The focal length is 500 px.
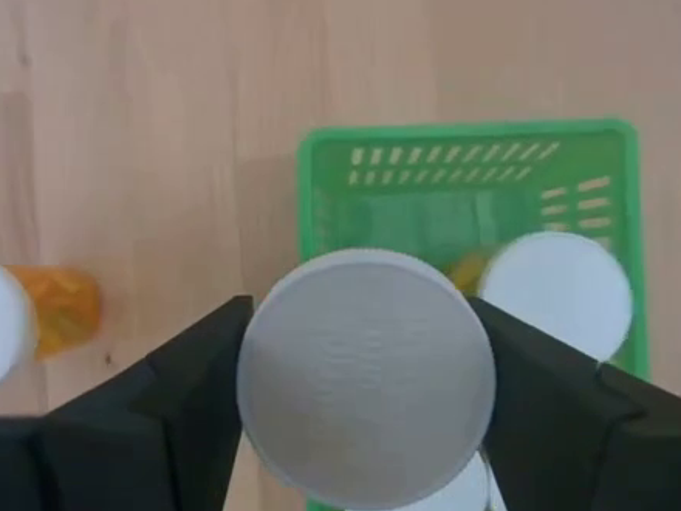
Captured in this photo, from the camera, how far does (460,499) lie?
156 millimetres

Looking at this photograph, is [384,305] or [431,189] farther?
[431,189]

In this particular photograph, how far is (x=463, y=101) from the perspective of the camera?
0.746 feet

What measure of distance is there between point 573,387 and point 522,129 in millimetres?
123

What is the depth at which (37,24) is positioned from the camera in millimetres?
223

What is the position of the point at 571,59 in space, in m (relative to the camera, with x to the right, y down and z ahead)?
(0.103, -0.087, 0.229)

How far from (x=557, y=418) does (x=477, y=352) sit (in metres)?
0.019

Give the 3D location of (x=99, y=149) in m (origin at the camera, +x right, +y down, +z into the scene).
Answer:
(-0.111, -0.049, 0.223)

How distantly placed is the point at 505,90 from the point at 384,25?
6.1 cm

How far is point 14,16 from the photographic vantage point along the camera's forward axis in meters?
0.223

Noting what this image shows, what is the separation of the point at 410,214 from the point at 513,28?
95mm

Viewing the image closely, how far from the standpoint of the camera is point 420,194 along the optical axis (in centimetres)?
22.6

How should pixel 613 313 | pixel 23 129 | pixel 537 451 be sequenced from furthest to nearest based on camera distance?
pixel 23 129 → pixel 613 313 → pixel 537 451

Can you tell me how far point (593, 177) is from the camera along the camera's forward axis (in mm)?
190

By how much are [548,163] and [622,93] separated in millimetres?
66

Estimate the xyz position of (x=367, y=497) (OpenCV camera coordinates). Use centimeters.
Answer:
(0.5, 4.2, 8.8)

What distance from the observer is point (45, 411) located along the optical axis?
0.222m

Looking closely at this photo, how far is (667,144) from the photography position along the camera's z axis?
0.229m

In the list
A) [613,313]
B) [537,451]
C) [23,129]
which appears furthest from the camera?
[23,129]

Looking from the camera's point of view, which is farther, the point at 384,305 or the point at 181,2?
the point at 181,2

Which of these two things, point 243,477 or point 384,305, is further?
point 243,477

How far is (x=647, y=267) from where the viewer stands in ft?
0.752

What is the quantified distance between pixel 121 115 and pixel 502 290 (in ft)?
0.592
